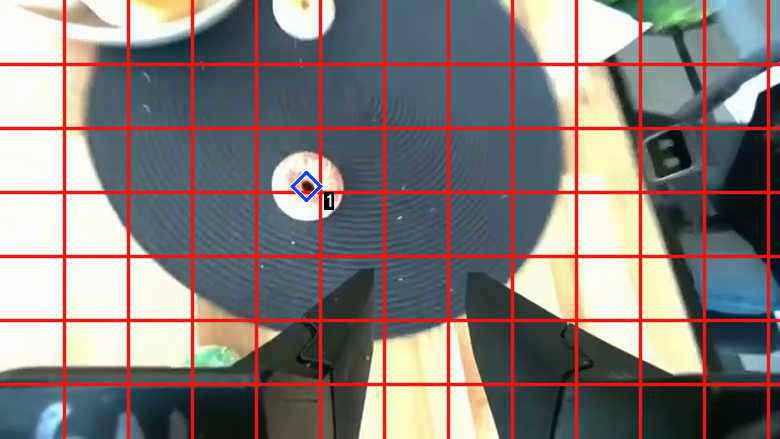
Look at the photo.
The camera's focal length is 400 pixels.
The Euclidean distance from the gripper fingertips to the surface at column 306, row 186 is 200 millimeters.
